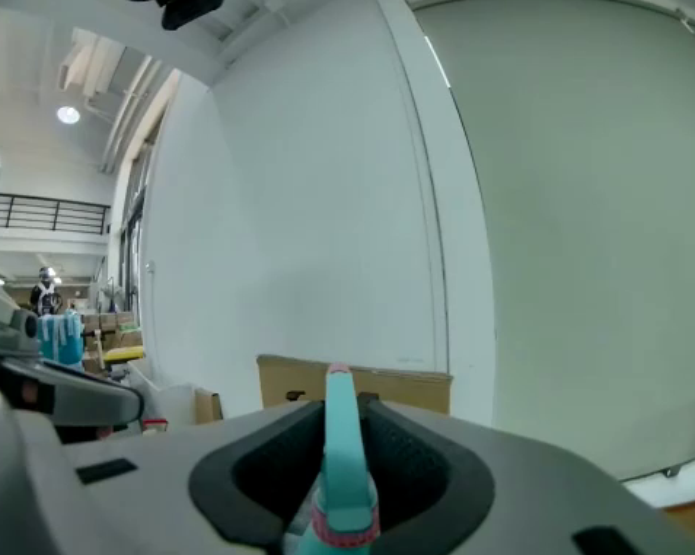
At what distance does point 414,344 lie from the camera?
46.7 centimetres

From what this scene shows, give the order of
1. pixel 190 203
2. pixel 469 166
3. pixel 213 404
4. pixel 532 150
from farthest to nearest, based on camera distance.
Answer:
1. pixel 190 203
2. pixel 213 404
3. pixel 532 150
4. pixel 469 166

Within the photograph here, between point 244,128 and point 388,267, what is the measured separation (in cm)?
92.4

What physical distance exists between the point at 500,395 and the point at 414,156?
0.65 meters

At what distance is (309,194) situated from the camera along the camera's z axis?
0.64 metres

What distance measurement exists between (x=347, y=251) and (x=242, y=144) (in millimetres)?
738

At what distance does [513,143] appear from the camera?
48.7 centimetres

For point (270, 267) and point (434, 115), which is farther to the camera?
point (270, 267)

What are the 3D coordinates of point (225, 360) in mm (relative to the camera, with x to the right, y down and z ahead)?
(-519, 341, 821)

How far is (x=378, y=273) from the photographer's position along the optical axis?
524 millimetres

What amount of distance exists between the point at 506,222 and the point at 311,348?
63.4 centimetres

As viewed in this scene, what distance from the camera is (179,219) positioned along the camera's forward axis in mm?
1120

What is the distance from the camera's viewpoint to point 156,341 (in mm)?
1307

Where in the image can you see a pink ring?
[324, 528]

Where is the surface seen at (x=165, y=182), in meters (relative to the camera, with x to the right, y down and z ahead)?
(-1.372, -0.744, 1.353)

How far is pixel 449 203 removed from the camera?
1.405 feet

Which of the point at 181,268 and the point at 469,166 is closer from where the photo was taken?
the point at 469,166

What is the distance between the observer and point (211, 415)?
0.81m
